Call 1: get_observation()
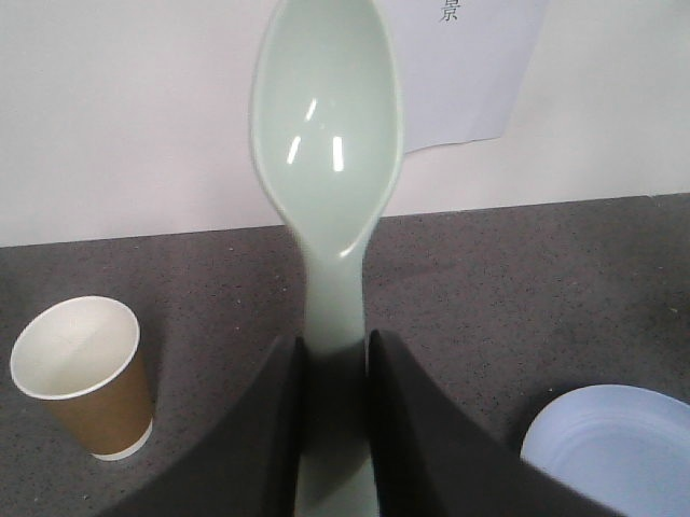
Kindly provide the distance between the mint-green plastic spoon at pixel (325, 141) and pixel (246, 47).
The distance is about 44.5 cm.
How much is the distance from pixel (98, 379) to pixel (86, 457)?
That's roughly 6.7 cm.
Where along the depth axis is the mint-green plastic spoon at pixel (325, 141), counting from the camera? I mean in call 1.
It's about 12.4 cm away.
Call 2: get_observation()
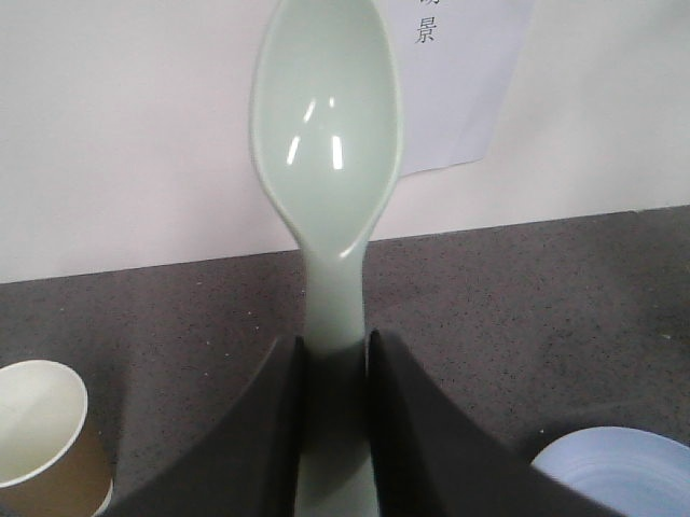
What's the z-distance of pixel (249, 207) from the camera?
I'd estimate 60.4 cm.
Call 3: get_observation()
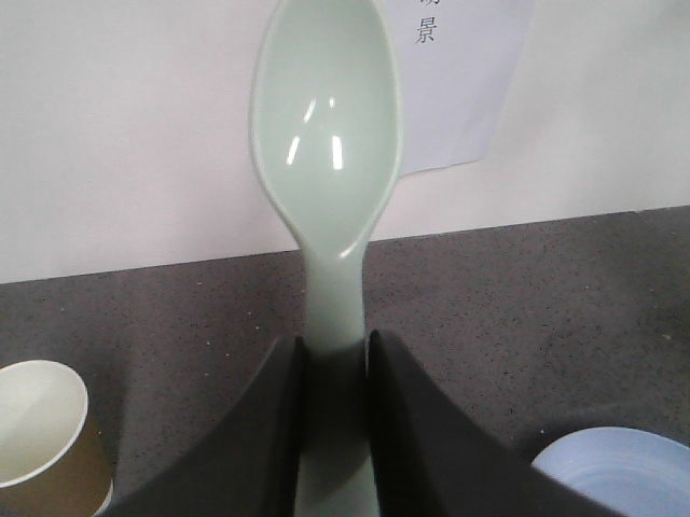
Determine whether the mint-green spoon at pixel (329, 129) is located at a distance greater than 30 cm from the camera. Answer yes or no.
No
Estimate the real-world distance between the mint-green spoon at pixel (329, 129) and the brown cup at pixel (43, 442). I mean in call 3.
It comes to 40.9 cm.
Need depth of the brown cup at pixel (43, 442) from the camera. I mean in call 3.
It's about 41.4 cm away.
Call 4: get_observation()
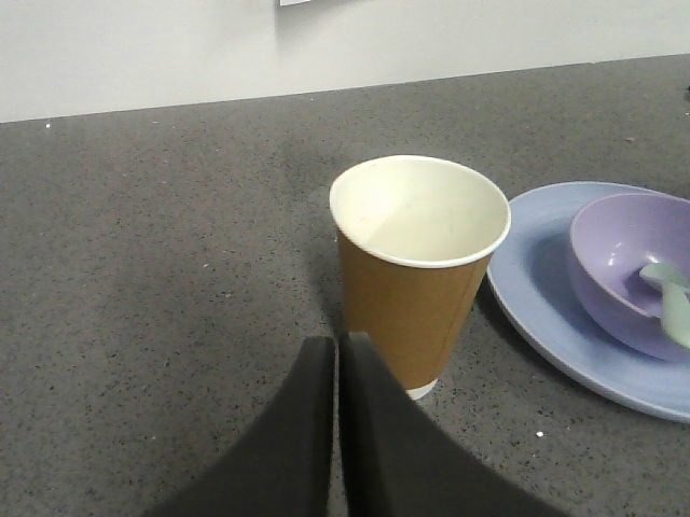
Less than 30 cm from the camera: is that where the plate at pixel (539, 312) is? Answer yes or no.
No
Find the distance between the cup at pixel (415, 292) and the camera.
It's 24.6 cm away.
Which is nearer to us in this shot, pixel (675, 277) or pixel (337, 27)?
pixel (675, 277)
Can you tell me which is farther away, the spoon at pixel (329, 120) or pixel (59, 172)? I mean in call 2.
Pixel (59, 172) is deeper.
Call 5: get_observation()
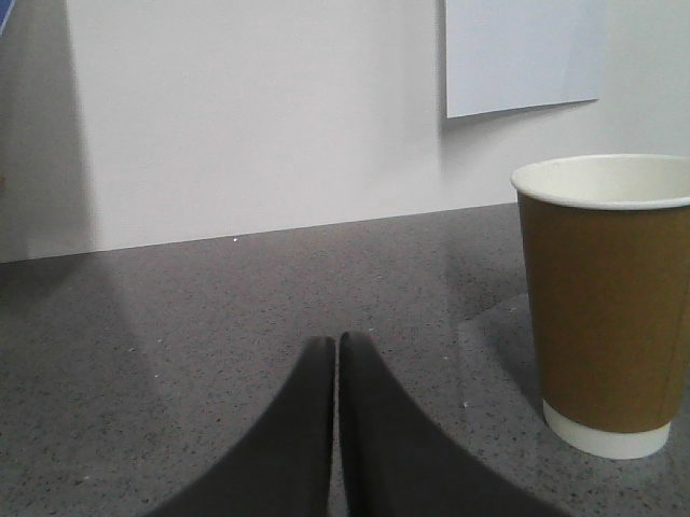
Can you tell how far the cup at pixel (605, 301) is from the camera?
Approximately 22.2 cm.
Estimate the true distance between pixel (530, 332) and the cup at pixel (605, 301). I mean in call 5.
Somewhere around 15.2 cm.
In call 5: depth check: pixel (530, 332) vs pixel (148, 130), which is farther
Pixel (148, 130).
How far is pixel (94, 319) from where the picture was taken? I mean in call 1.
It's roughly 43.9 cm from the lens.
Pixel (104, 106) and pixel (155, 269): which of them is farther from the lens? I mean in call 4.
Pixel (104, 106), by depth.
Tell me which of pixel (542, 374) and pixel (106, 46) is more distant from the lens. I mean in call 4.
Farther: pixel (106, 46)
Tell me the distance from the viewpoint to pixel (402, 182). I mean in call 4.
The depth is 29.7 cm.
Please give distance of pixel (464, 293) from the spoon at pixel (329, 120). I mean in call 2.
My estimate is 52.1 cm.
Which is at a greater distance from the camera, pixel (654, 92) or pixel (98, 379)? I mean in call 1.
I'd go with pixel (654, 92).
